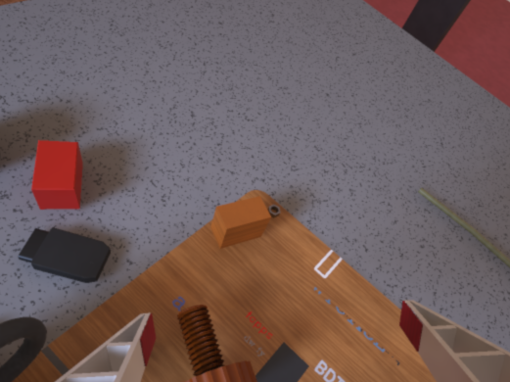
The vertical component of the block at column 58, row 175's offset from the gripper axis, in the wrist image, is 0.022 m up.
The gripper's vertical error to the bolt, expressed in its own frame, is 0.066 m down.
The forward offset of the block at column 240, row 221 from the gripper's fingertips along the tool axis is 0.140 m.
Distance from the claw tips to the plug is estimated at 0.176 m.
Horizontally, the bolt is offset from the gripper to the left.
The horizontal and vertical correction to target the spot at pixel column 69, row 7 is 0.190 m to the left and 0.157 m up.
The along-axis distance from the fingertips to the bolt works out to 0.057 m.
